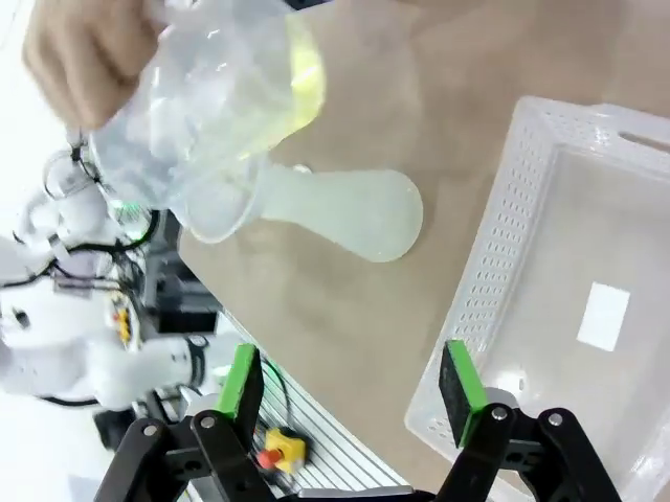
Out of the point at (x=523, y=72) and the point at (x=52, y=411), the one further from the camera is the point at (x=52, y=411).
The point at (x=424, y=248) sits 39.7 cm from the camera.
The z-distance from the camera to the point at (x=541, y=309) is 29.9 cm.
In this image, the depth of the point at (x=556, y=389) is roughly 27.9 cm.
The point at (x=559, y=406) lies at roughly 27.4 cm from the camera.
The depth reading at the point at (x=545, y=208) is 30.3 cm.
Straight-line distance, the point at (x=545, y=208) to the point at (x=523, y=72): 14.1 cm.
